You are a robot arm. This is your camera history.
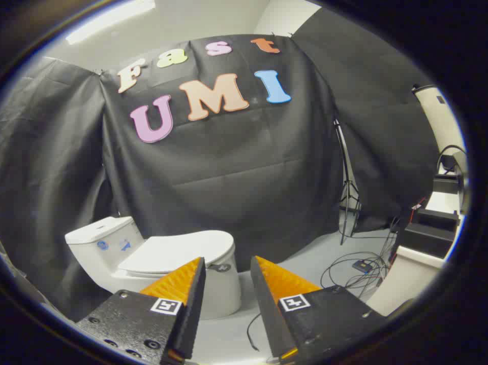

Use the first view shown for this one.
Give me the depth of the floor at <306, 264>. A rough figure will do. 0.79 m.
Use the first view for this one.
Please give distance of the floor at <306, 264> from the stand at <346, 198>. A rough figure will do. 0.57 m.
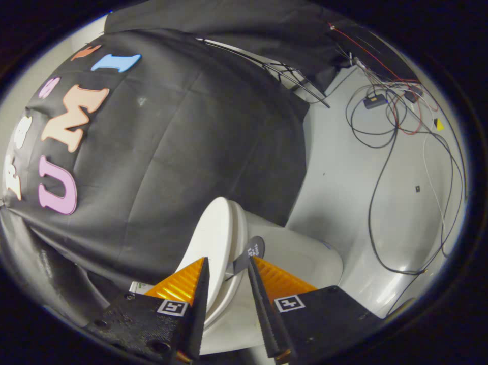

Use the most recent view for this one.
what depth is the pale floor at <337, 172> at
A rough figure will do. 0.50 m.
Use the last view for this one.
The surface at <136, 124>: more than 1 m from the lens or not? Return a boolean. False
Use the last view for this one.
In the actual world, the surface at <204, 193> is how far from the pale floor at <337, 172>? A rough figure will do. 0.48 m.
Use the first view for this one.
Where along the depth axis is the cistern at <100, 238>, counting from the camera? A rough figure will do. 0.30 m.
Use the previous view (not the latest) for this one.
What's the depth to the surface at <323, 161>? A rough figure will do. 0.89 m.
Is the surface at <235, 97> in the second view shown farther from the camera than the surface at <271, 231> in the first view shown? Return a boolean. False
